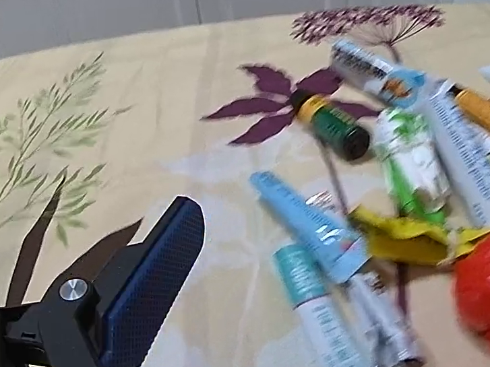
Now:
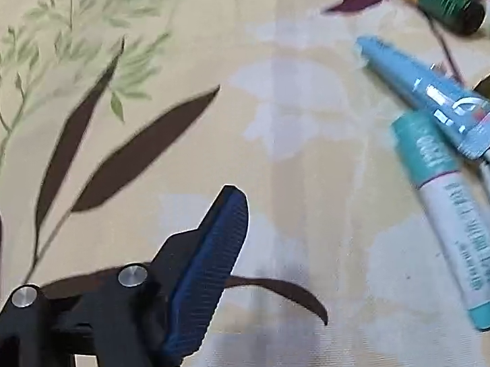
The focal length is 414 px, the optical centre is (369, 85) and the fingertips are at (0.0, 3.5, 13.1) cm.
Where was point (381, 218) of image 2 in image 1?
[266, 333]
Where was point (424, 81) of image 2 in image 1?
[300, 217]
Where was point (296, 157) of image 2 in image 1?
[201, 282]
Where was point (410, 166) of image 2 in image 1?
[290, 290]
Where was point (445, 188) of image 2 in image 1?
[313, 311]
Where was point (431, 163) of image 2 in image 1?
[302, 289]
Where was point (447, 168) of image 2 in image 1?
[316, 293]
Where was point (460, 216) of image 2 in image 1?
[325, 334]
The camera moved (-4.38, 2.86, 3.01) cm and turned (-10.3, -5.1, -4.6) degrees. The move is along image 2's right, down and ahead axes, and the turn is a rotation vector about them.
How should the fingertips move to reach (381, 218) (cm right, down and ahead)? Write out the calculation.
In image 1: (266, 333)
Lens distortion: too large to triangulate
Depth by eye ~ 15.0 cm
Right of the camera ~ 0.5 cm
Down from the camera ~ 5.0 cm
From the fingertips = (right, down, depth) - fingertips = (0.5, 5.0, 15.0) - (0.0, 3.5, 13.1) = (0.5, 1.5, 1.9) cm
If I closed now, would that point be between the fingertips? no
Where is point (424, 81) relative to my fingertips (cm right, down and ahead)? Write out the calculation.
In image 1: (300, 217)
Lens distortion: small
With the camera's turn undone = (300, 217) rotated by (10.3, 5.1, 4.6) degrees = (332, 134)
Disparity in x = 332 - 424 = -92 px
Pixels from centre = 332 - 369 = -37 px
Depth = (focal length * move right - pixels from centre * move ahead) / disparity = (414 * (-4.38) - (-37) * 3.01) / (-92) = (-1813.32 - (-111.37)) / (-92) = -1701.95 / (-92) = 18.5 cm
Right of the camera = (x - centre x) * depth / focal length = (424 - 369) * 18.5 / 414 = 2.5 cm
Down from the camera = (y - centre y) * depth / focal length = (81 - 85) * 18.5 / 414 = -0.2 cm
From the fingertips = (right, down, depth) - fingertips = (2.5, -0.2, 18.5) - (0.0, 3.5, 13.1) = (2.5, -3.7, 5.4) cm
If I closed now, would that point be between the fingertips? no
